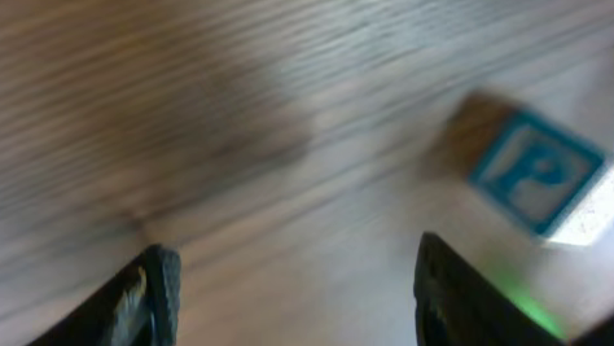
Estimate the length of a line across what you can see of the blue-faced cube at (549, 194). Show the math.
Physical size ≈ 3.1 cm
Endpoints: (529, 231), (582, 140)
Size in pixels = √((582 - 529)² + (231 - 140)²) = 105 px
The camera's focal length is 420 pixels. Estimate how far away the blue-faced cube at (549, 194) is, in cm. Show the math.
Depth = focal length · physical size / size in pixels = 420 · 3.1 / 105 = 12.4 cm
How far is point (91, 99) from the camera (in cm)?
7.5
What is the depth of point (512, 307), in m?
0.068
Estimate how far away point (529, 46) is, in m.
0.118
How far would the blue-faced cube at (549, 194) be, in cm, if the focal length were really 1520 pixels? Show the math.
Depth = focal length · physical size / size in pixels = 1520 · 3.1 / 105 = 44.9 cm
